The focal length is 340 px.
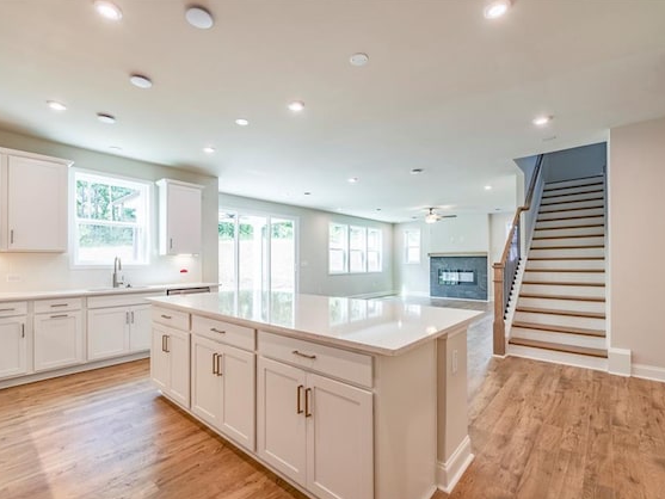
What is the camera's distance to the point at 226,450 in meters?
2.21

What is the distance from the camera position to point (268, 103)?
2.96 m

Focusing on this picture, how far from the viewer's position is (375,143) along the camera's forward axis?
13.4ft

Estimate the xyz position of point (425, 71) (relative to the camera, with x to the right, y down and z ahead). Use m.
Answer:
(0.67, -1.29, 2.50)

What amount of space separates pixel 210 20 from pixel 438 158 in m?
3.49

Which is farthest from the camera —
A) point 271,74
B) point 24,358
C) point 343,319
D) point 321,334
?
point 24,358

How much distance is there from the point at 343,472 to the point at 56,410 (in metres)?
2.66

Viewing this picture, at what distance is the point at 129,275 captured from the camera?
4.48 m

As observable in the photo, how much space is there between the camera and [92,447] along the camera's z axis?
2209mm

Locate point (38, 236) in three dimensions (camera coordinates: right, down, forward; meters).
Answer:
(-3.23, -0.14, 3.55)

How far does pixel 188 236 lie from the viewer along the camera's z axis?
192 inches

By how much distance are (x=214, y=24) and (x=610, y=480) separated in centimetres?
347

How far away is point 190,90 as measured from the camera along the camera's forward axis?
8.86ft

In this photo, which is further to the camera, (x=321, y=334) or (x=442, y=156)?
(x=442, y=156)

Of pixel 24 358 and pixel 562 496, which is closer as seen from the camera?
pixel 562 496

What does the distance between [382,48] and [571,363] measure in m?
4.05

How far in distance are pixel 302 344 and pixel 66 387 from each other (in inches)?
120

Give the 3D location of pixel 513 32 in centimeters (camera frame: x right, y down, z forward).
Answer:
(108, -130, 210)

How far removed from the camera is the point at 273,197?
7588mm

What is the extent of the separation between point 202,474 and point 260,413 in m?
0.50

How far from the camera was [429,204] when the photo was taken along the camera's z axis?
8532 mm

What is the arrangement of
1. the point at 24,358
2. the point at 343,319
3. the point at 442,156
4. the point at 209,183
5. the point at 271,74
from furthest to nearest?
the point at 209,183, the point at 442,156, the point at 24,358, the point at 271,74, the point at 343,319

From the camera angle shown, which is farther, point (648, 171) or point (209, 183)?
point (209, 183)
